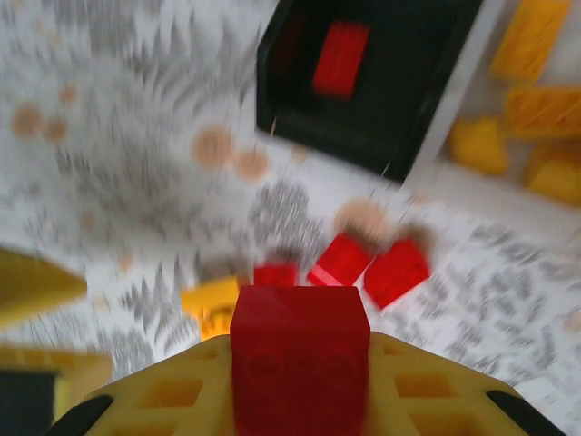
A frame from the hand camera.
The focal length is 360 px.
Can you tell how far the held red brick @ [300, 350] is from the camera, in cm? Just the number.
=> 7.7
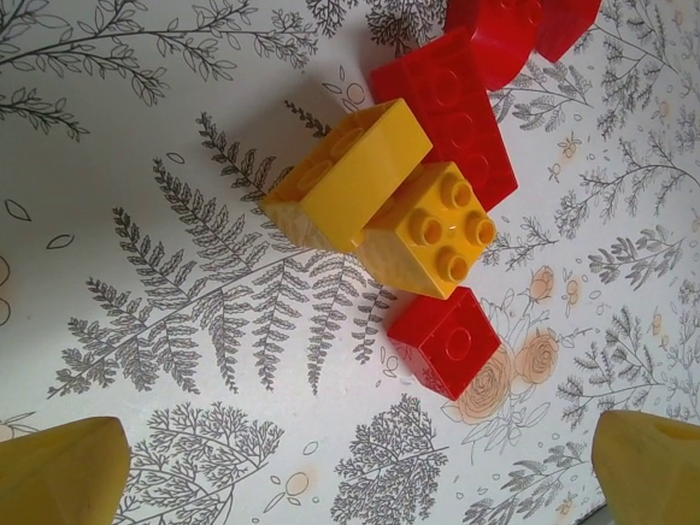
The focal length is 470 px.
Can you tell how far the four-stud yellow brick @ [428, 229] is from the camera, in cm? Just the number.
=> 14.1
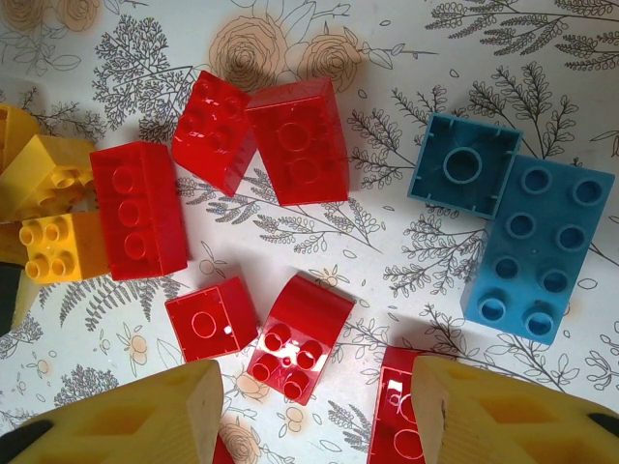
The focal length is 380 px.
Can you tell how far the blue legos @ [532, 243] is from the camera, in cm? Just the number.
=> 13.2
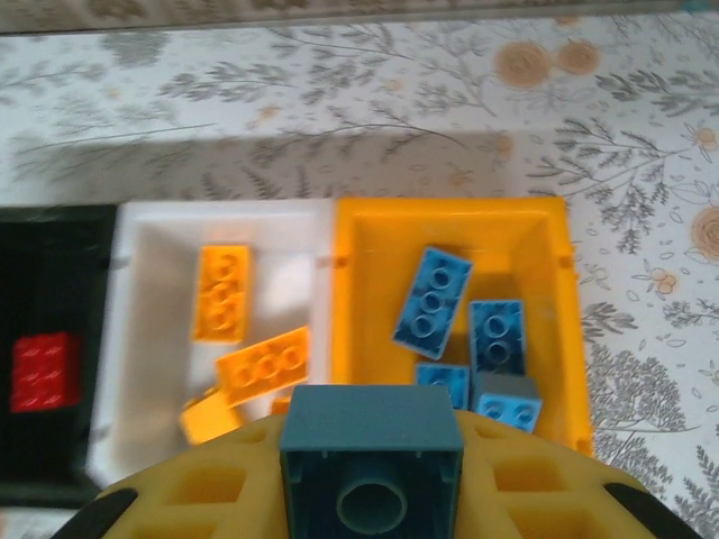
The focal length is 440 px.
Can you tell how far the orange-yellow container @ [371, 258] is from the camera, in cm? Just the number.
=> 30.0
